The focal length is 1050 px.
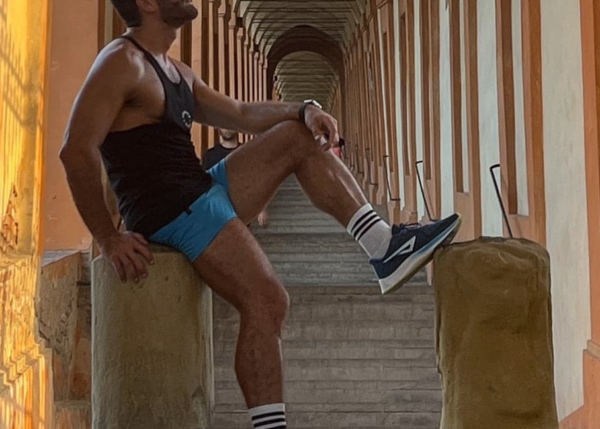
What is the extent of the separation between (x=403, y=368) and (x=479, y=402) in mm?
7179

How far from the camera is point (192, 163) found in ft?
11.5

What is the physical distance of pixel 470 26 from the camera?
1068 centimetres

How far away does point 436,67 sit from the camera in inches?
523

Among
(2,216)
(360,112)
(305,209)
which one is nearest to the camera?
(2,216)

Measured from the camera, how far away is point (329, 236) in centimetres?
1714

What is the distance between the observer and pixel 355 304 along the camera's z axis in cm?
1077

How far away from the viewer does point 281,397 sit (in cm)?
339

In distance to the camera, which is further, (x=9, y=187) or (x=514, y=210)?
(x=514, y=210)

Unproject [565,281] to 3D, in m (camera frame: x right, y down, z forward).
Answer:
(1.82, 0.46, 7.18)

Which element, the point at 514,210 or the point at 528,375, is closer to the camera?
the point at 528,375

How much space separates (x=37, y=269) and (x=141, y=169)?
287 centimetres

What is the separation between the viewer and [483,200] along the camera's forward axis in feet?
33.2

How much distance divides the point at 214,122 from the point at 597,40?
3.17 meters

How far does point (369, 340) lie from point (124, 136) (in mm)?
7147

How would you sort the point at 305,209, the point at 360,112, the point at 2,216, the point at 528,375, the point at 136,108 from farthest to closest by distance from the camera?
1. the point at 360,112
2. the point at 305,209
3. the point at 2,216
4. the point at 136,108
5. the point at 528,375

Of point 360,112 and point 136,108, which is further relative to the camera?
point 360,112

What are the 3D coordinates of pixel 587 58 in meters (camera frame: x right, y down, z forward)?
(1.75, -0.95, 6.32)

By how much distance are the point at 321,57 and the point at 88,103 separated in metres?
43.7

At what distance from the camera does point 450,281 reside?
9.46ft

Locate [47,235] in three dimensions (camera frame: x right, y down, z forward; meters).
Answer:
(-1.83, 0.15, 7.61)

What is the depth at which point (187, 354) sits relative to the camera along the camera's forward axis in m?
3.11

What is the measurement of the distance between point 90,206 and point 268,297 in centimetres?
65
